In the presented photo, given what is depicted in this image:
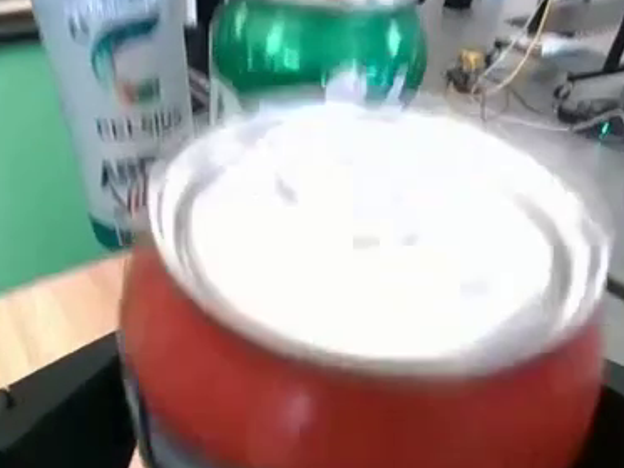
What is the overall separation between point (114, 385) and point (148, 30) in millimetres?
161

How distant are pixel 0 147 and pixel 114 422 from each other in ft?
1.272

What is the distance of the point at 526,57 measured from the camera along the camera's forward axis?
2.802 meters

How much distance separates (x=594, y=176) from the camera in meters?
2.194

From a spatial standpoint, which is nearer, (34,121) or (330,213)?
(330,213)

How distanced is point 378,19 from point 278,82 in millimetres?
32

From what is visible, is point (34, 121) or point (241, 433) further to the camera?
point (34, 121)

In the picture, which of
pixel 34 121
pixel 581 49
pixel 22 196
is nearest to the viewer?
pixel 22 196

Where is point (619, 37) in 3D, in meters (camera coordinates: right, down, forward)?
(1.451, -0.928, 2.664)

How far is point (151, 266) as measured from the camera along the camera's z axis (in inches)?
2.84

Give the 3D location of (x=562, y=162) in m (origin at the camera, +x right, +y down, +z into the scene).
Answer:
(0.994, -0.281, 2.217)

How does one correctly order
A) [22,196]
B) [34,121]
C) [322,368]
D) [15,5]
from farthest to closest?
[15,5], [34,121], [22,196], [322,368]

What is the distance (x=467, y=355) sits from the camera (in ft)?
0.204

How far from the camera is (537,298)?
0.069 m

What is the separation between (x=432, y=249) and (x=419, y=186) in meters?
0.012

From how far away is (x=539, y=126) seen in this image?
8.151ft

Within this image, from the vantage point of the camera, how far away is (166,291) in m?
0.068

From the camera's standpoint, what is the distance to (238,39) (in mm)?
149

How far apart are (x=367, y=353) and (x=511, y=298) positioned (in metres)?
0.021

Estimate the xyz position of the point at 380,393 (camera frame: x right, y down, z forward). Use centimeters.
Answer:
(0.8, 1.8, 6.0)

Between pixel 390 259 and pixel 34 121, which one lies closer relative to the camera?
pixel 390 259

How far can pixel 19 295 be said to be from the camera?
0.704 feet

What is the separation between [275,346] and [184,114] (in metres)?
0.196
